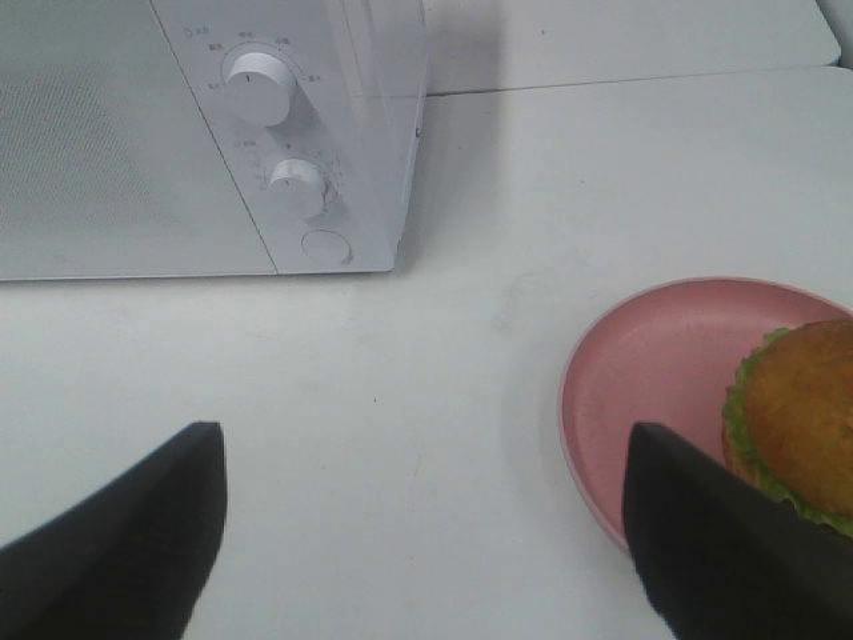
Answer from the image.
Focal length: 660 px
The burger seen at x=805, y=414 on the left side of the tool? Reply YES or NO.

NO.

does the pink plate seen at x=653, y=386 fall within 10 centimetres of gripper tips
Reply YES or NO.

NO.

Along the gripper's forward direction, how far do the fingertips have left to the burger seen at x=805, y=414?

Counting only the direction the gripper points, the burger seen at x=805, y=414 is ahead of the jaw tips by 15.9 centimetres.

